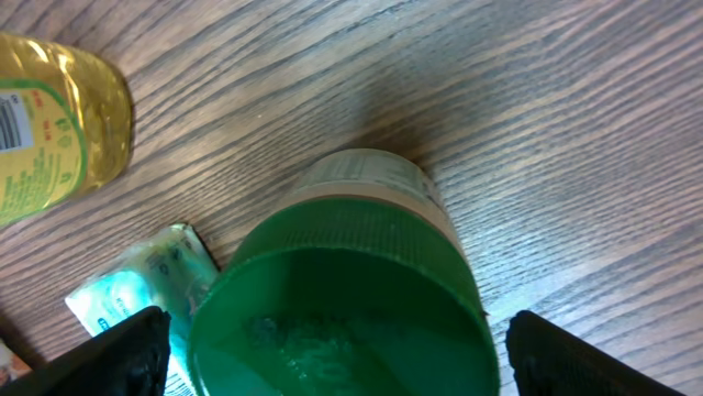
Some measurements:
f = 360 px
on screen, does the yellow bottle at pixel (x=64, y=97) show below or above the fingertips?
above
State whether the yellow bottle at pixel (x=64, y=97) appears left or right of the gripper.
left
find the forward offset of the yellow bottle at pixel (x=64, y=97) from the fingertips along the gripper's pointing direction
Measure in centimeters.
4.8 centimeters
